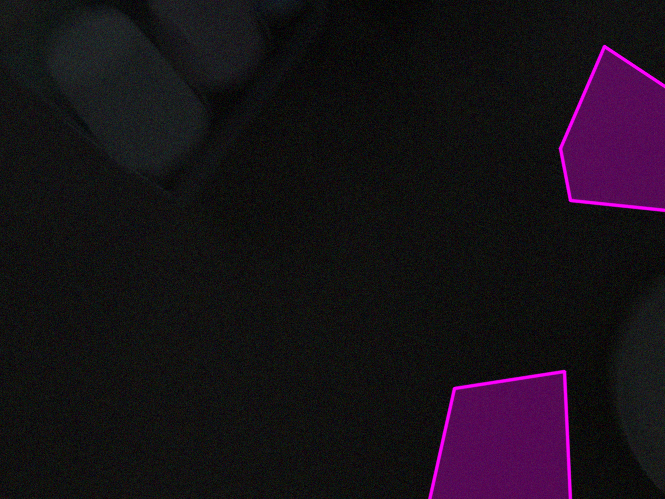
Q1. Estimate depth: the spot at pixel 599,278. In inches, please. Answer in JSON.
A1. {"value_in": 15.6}

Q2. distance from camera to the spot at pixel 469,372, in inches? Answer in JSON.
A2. {"value_in": 15.3}

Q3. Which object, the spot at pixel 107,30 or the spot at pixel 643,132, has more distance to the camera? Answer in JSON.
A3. {"value": "spot at pixel 643,132"}

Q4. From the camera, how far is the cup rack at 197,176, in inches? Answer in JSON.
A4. {"value_in": 16.9}

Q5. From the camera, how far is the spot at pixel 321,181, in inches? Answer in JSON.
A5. {"value_in": 16.8}

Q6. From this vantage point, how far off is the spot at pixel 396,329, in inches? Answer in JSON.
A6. {"value_in": 15.7}

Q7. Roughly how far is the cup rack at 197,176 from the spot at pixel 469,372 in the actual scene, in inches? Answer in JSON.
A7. {"value_in": 11.2}

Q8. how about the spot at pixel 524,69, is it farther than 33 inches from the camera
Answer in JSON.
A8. {"value": false}

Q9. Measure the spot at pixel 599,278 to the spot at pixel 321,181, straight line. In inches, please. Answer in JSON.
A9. {"value_in": 9.7}

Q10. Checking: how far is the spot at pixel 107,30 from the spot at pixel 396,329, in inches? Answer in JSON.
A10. {"value_in": 11.4}

